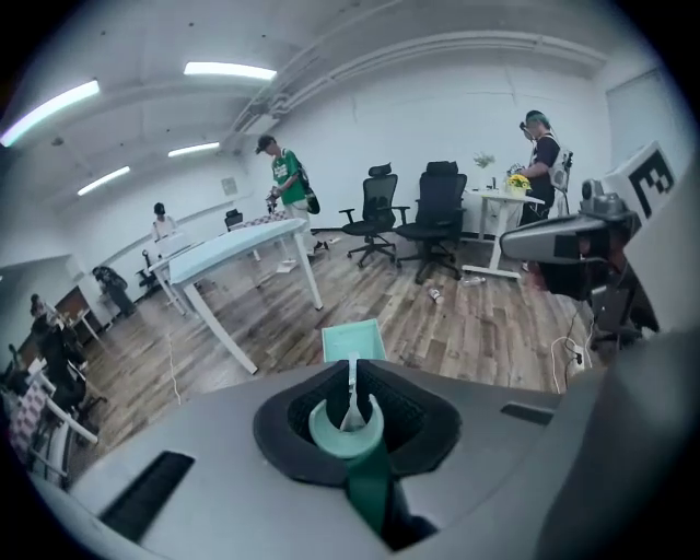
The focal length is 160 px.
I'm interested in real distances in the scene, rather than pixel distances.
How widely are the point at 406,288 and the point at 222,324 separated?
183.7cm

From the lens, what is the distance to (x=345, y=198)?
10.411ft

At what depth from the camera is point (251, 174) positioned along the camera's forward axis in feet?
13.967

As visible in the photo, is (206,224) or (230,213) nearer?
(230,213)

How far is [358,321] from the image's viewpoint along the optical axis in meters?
1.200

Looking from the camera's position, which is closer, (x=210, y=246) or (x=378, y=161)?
(x=210, y=246)

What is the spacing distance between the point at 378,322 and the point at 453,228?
3.556 feet

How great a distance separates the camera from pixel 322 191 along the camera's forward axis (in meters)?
3.379

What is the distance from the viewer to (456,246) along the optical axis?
1.996m

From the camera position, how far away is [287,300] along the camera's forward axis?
159.4 cm

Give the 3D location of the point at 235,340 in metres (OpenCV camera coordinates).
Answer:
(-0.971, 0.514, 1.186)

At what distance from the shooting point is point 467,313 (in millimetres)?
1044

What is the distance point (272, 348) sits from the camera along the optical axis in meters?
1.083

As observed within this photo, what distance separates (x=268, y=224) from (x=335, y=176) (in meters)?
2.533

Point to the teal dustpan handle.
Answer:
(354, 436)

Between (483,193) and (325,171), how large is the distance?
3031mm

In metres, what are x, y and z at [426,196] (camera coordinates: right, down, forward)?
(0.824, -0.919, 1.603)

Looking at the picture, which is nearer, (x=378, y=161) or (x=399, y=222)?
(x=378, y=161)
